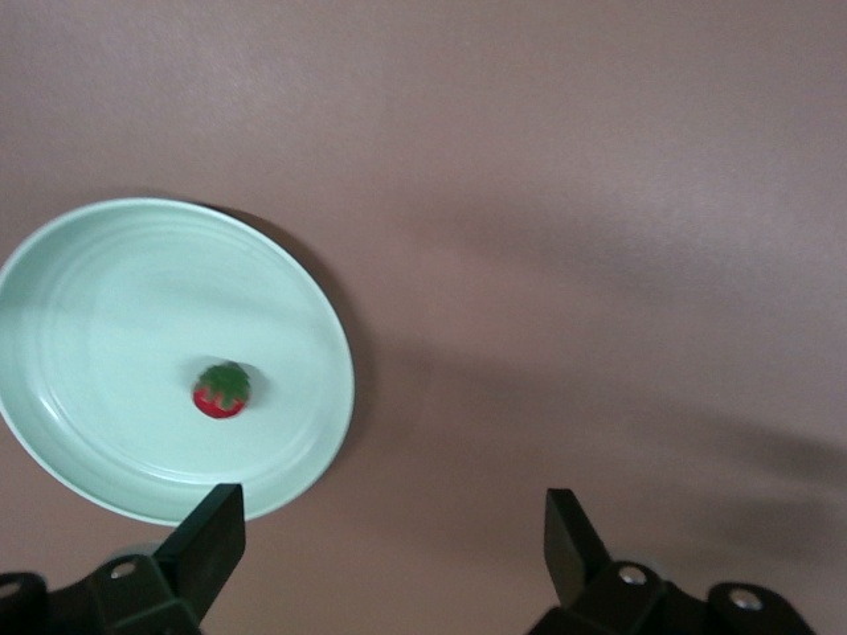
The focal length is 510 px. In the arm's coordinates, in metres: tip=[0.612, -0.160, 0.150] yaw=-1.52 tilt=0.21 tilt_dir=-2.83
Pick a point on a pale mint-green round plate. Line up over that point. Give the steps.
Pale mint-green round plate: pixel (130, 294)
Where the gripper would land: (395, 352)
Offset right in the image ≈ -0.149 m
Offset up in the image ≈ 0.043 m
Image right, in the arm's axes = (cos(yaw), sin(yaw)) = (cos(-1.52), sin(-1.52)) = (0.051, -0.999)
Image up, in the arm's axes = (-sin(yaw), cos(yaw)) = (0.999, 0.051)
Move = offset right * image right + offset up * image up = -0.149 * (0.051, -0.999) + 0.043 * (0.999, 0.051) = (0.035, 0.151) m
Goal = tip + move = (0.612, -0.160) + (0.035, 0.151) = (0.647, -0.009) m
Length of the move = sqrt(0.035^2 + 0.151^2) = 0.155 m
Lined up to begin with (within 0.02 m)? 0.155 >= 0.02, so no
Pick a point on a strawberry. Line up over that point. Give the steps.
Strawberry: pixel (221, 389)
Where the gripper would land: (395, 352)
Offset right in the image ≈ -0.096 m
Offset up in the image ≈ -0.007 m
Image right, in the arm's axes = (cos(yaw), sin(yaw)) = (cos(-1.52), sin(-1.52)) = (0.051, -0.999)
Image up, in the arm's axes = (-sin(yaw), cos(yaw)) = (0.999, 0.051)
Move = offset right * image right + offset up * image up = -0.096 * (0.051, -0.999) + (-0.007) * (0.999, 0.051) = (-0.012, 0.096) m
Goal = tip + move = (0.612, -0.160) + (-0.012, 0.096) = (0.600, -0.064) m
Length of the move = sqrt((-0.012)^2 + 0.096^2) = 0.097 m
Lined up to begin with (within 0.02 m)? 0.097 >= 0.02, so no
